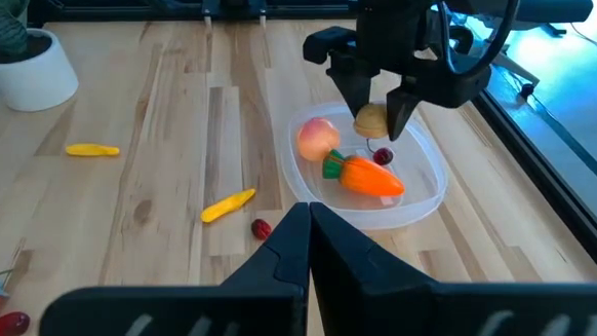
**Were the cherry at pixel (10, 326) moved across to the gripper's other side, would it appear right of the gripper in the image? Answer in JSON.**
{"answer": "yes"}

**Is it untrue that the cherry at pixel (10, 326) is not right of the peach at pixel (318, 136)? Answer in JSON.**
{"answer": "no"}

**Discarding the one that sits higher in the picture, which of the cherry at pixel (10, 326) or the peach is kept? Answer in JSON.**
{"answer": "the cherry"}

**In a depth visualization where nearer surfaces are drawn brighter, which would appear darker, the cherry at pixel (10, 326) or the peach? Answer in JSON.**
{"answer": "the peach"}

**Zoomed in at the top of this image and scrolling down, which of the peach or the cherry at pixel (10, 326) comes into view first? Answer in JSON.**
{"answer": "the peach"}

